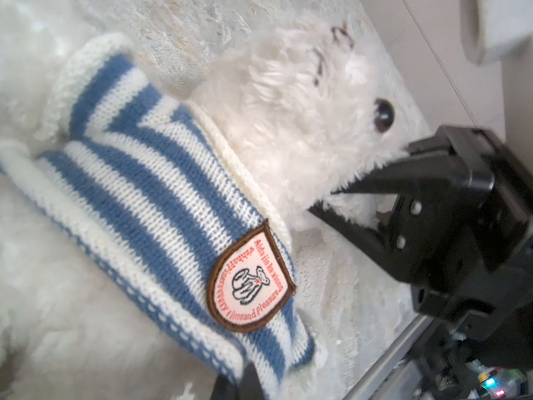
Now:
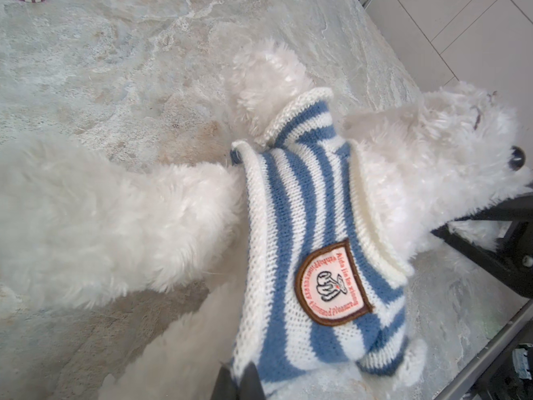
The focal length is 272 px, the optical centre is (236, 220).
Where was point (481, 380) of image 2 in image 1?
[416, 346]
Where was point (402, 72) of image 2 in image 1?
[360, 15]
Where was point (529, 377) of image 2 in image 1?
[462, 338]
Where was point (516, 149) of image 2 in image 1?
moved
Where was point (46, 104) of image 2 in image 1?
out of view
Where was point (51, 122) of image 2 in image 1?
out of view
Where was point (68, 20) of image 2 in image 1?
out of view
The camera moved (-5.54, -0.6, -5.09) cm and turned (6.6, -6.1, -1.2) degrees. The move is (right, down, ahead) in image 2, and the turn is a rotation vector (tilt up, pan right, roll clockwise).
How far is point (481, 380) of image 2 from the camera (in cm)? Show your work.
Same point in image 1: (416, 346)
Lens distortion: small, but non-square pixels can throw off triangulation
Depth ≈ 29.9 cm
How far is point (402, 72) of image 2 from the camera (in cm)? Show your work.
Same point in image 1: (360, 15)
Lens distortion: small, but non-square pixels can throw off triangulation
Depth ≈ 59.8 cm
